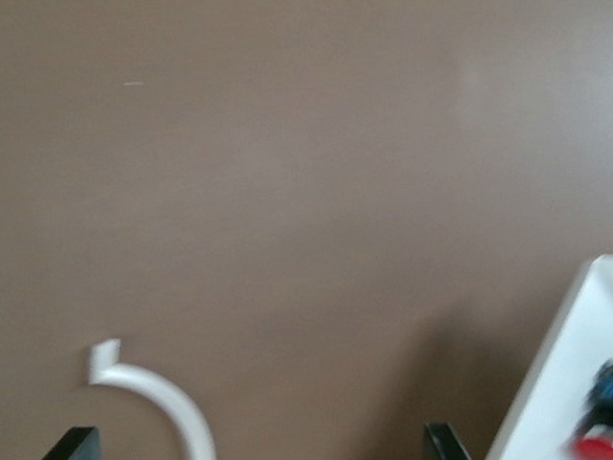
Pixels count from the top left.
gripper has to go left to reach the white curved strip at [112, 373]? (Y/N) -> Y
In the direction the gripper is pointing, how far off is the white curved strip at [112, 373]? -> 20.9 centimetres
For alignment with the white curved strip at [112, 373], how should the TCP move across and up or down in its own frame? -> left: 12.0 centimetres, down: 5.5 centimetres
